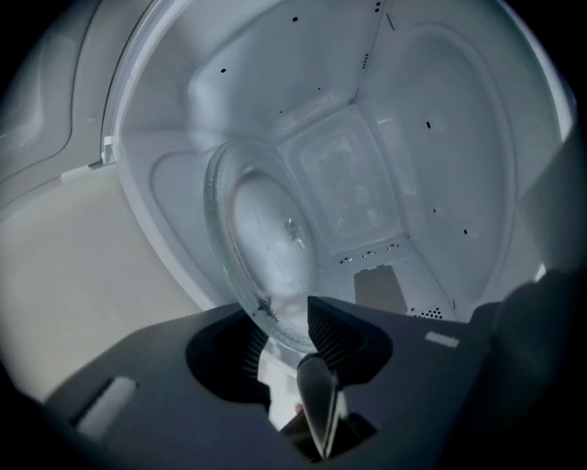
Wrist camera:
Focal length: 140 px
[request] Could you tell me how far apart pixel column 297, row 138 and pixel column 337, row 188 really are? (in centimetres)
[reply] approx 12.5 centimetres
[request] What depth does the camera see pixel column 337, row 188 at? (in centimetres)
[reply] Roughly 26.3 centimetres.
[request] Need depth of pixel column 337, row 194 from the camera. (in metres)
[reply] I'd say 0.268 metres.
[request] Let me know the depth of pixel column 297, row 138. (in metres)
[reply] Somewhere near 0.230 metres.
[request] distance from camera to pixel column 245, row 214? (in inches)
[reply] Pixel column 245, row 214 sits about 5.0 inches away.
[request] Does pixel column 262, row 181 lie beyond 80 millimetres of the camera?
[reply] Yes.
